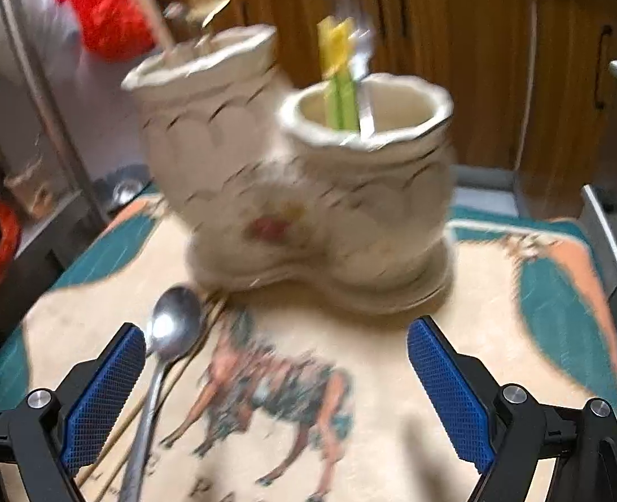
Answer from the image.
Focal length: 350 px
How far away does the two-cup holder at (x=294, y=172) sit from the point where this was shot? Answer: ~6.2 in
How far away from the viewer does the spoon at (x=170, y=325) sit? Answer: ~7.9 in
What is the true 3D distance from the printed cloth at (x=390, y=477) to the spoon at (x=170, y=325)? Answer: ~6.1 in
I need the actual distance from the two-cup holder at (x=294, y=172) to the surface at (x=237, y=297), not the on-screen one. Answer: ~4.3 in
What distance is the surface at (x=438, y=102) from the camera at? Answer: ~5.8 in
What's the distance to the printed cloth at (x=390, y=477) from the camera position? Answer: ~5.4 in
What's the depth of the surface at (x=237, y=297) in this frame? Answer: ~9.1 in
In this picture, how far from the camera is the surface at (x=360, y=40)? Answer: ~6.4 in
